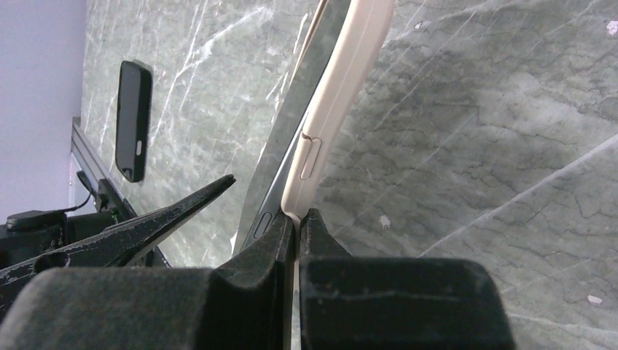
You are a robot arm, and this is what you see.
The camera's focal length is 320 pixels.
Point <404, 83> and point <331, 297> differ in depth, and the closer of them is point <331, 297>.
Comparing point <180, 245> and point <497, 54>, the more distant object is point <180, 245>.
The picture puts point <179, 30> at a depth of 331 mm.
From where the picture was taken, point <205, 212> is about 324 mm away.
